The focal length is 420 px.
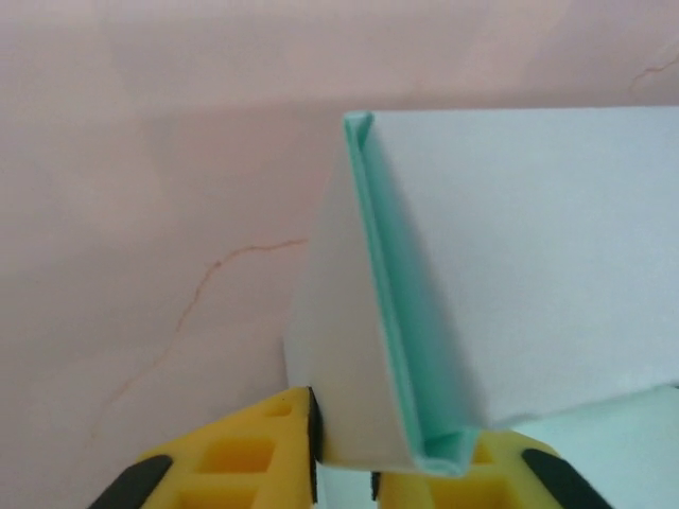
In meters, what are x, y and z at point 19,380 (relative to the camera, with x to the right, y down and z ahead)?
(-0.097, 0.038, 0.125)

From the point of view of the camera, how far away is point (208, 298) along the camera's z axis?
14.3 centimetres

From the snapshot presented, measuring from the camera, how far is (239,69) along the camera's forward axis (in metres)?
0.18

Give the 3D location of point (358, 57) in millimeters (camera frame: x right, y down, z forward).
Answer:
(8, -92, 195)

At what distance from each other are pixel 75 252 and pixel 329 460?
112 millimetres

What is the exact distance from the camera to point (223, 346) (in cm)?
13.9

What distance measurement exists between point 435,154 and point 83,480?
13.1 centimetres

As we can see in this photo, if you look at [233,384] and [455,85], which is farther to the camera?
[455,85]

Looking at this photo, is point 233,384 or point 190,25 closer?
point 233,384

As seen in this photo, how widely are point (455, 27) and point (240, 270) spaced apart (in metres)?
0.17

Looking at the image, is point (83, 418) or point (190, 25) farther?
point (190, 25)

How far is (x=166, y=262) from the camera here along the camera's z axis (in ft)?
0.48

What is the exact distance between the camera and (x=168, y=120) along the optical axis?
16.5 cm

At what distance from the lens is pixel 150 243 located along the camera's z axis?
14.7cm

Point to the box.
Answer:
[350, 350]

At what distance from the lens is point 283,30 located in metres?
0.19

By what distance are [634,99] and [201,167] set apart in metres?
0.22

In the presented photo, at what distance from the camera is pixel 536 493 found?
0.05 m
